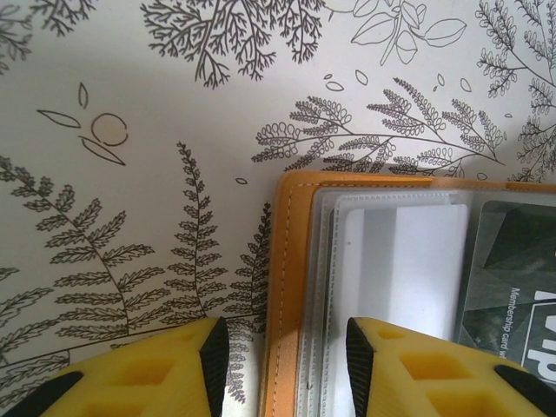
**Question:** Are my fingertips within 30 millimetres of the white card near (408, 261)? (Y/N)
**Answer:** N

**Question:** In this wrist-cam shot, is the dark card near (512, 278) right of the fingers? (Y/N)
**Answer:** Y

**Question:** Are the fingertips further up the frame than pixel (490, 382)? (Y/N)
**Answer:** Y

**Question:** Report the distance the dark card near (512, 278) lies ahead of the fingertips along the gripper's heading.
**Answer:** approx. 14 millimetres

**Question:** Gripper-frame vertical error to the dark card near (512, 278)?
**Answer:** up by 8 millimetres

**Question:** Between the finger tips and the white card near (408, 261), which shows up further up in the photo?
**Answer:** the white card near (408, 261)

